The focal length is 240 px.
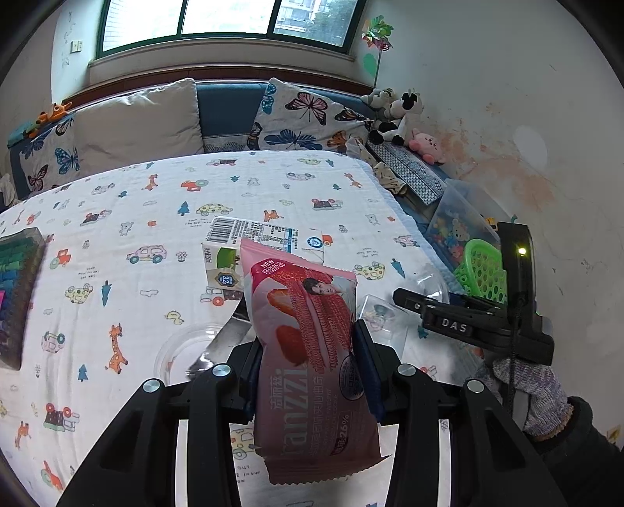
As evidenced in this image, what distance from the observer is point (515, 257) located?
0.446ft

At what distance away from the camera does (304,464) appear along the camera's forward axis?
0.073 metres

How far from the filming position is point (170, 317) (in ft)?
0.657

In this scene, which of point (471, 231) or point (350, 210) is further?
point (471, 231)

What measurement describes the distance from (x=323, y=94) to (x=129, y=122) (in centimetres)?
94.6

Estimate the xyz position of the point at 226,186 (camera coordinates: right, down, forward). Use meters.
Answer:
(-0.133, -0.125, 0.349)

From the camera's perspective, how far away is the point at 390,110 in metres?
1.060

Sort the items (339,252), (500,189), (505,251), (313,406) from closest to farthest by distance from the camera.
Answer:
(313,406) < (505,251) < (339,252) < (500,189)

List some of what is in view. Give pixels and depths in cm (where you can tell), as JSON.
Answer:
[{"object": "pink snack bag", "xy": [308, 312], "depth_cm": 10.2}, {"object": "dark box", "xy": [20, 293]}, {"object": "cartoon-print bedspread", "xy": [137, 218], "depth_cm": 26.8}]

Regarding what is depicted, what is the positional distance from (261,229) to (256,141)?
938 millimetres

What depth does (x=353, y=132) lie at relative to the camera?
1066 millimetres

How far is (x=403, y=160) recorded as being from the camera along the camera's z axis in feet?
3.461

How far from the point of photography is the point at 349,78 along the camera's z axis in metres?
1.449

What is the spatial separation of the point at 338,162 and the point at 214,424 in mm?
524

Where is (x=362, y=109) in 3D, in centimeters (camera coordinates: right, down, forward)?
(28.8, -87.3, 112.1)

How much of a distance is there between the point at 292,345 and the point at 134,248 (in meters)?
0.261

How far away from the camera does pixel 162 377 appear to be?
163 mm

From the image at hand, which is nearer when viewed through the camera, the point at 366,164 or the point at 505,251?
the point at 505,251
